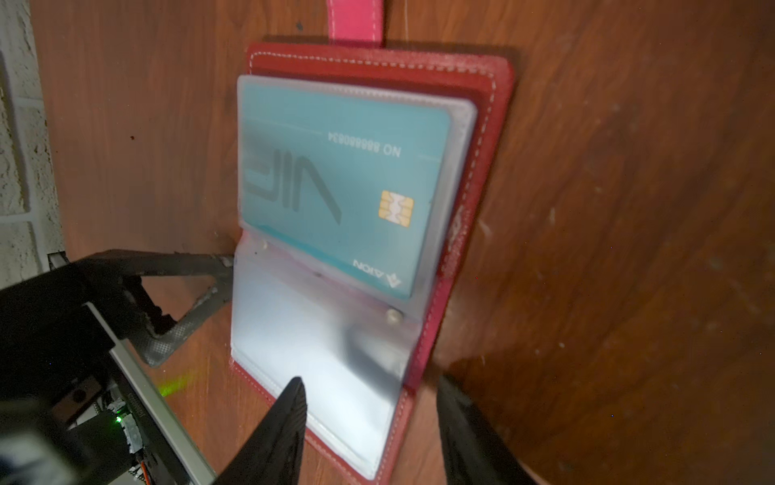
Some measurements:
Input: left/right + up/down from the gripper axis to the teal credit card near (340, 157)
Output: left: 0.009 m; up: 0.069 m
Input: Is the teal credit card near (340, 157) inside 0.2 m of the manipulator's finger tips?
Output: yes
